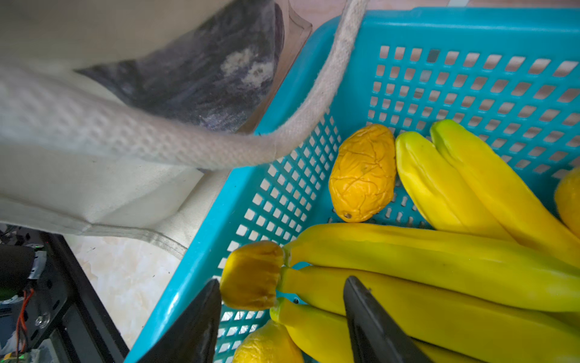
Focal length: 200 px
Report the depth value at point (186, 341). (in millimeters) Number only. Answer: 63
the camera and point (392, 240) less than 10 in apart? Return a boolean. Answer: true
